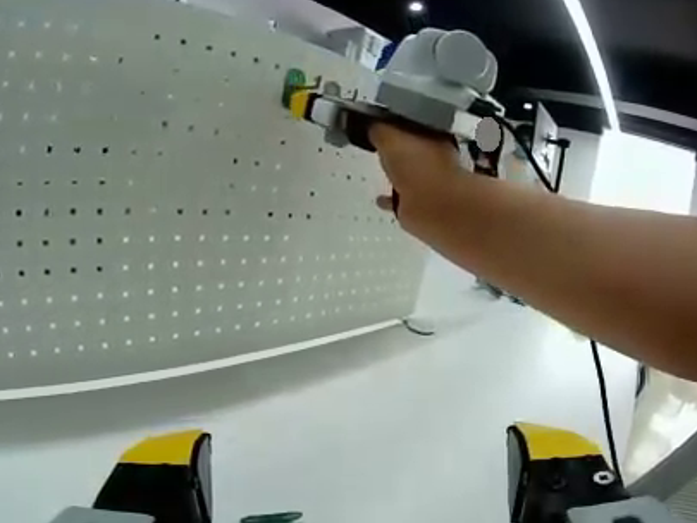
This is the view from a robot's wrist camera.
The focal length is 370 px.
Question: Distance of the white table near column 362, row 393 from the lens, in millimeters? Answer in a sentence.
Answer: In camera coordinates, the white table near column 362, row 393 has a depth of 398 mm.

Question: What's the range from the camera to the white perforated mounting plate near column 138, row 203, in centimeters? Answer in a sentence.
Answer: From the viewpoint of this photo, the white perforated mounting plate near column 138, row 203 is 28 cm away.

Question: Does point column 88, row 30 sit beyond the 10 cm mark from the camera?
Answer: yep

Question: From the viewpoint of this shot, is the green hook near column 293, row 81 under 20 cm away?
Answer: nope

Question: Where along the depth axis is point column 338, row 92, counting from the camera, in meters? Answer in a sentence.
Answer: Measured from the camera, point column 338, row 92 is 0.39 m away.

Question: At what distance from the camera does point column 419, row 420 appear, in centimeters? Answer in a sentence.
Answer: In this image, the depth of point column 419, row 420 is roughly 36 cm.

